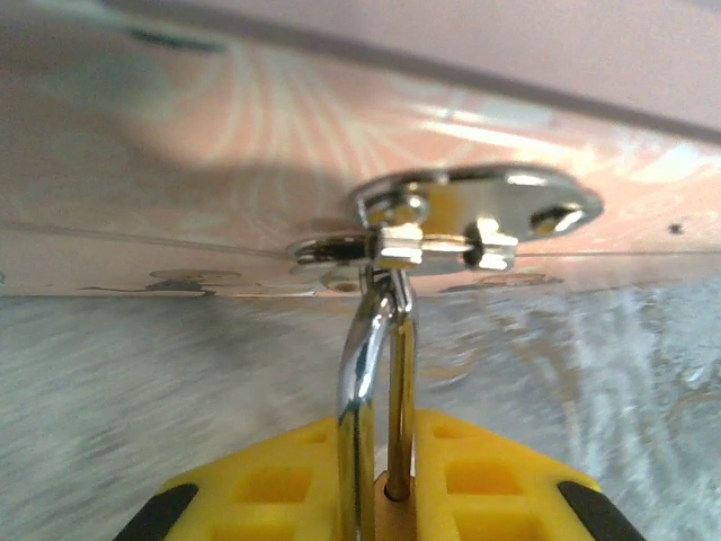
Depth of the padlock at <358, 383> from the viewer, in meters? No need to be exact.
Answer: Somewhere near 0.06m.
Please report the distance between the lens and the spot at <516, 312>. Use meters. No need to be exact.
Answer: Approximately 0.13m.
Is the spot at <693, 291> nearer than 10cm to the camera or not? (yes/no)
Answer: no
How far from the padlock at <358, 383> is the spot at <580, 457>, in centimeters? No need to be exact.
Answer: The distance is about 10cm.
